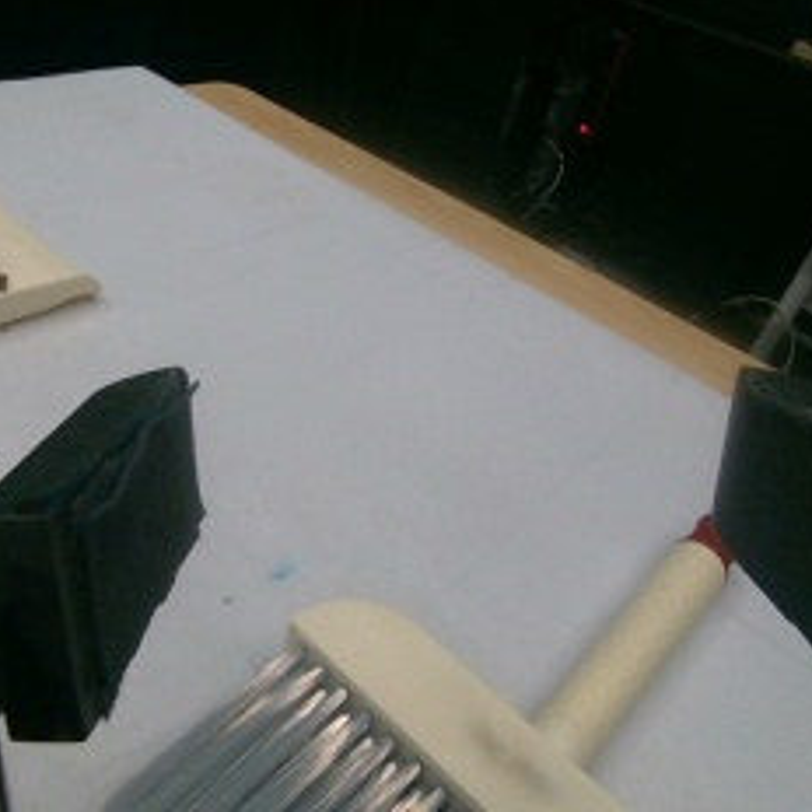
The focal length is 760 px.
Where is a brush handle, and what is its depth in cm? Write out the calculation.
Pixel: (628, 645)
Edges: (617, 619), (666, 658)
Size in the image = √((666 − 617)² + (658 − 619)²) = 63 px
Real size ≈ 2.0 cm
Depth = focal length × real size ÷ size in the image = 760 × 2.0 ÷ 63 = 24.1 cm
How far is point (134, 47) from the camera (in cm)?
134.1
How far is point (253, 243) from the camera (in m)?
0.453
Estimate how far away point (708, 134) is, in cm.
170.4
